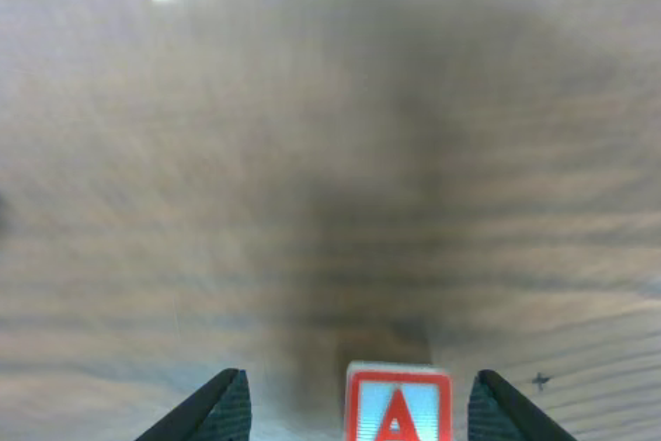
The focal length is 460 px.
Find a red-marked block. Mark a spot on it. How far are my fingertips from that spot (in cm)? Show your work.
Where the fingertips would meet: pixel (350, 393), depth: about 9.5 cm
Red-marked block: pixel (397, 393), depth: about 13.0 cm
Forward = object depth - fingertip depth = 13.0 - 9.5 = 3.5 cm
Right of the fingertips: about 1.3 cm
Down from the fingertips: about 1.3 cm
Straight-line distance = sqrt(forward^2 + right^2 + down^2) = sqrt(3.5^2 + 1.3^2 + 1.3^2) = 4.0 cm
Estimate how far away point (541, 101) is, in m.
0.186
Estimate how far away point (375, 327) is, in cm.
16.4
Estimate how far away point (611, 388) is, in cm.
16.0
